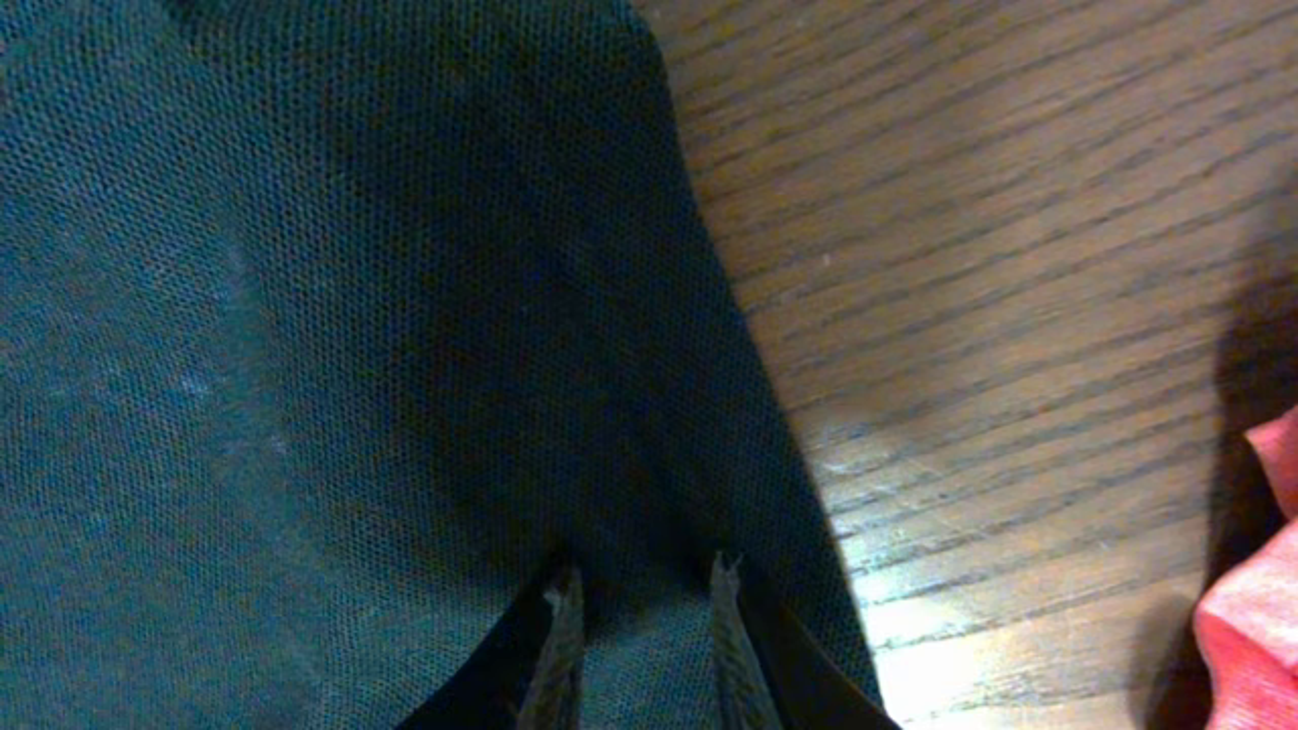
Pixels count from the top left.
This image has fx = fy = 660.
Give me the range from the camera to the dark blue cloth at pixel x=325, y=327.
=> Roughly 3.4 inches.
